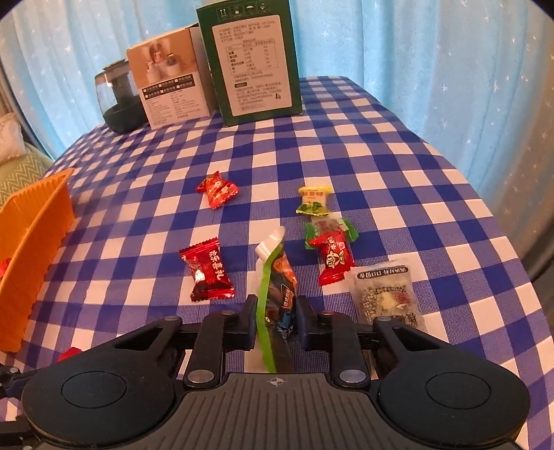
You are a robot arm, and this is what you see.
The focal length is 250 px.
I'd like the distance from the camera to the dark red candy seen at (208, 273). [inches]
about 7.5 in
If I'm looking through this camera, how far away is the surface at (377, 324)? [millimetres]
about 84 mm
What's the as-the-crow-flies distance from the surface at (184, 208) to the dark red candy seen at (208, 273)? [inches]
about 4.2 in
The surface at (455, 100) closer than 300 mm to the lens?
no
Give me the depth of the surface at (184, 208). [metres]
about 0.265 m
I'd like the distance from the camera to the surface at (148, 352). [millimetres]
about 63 mm
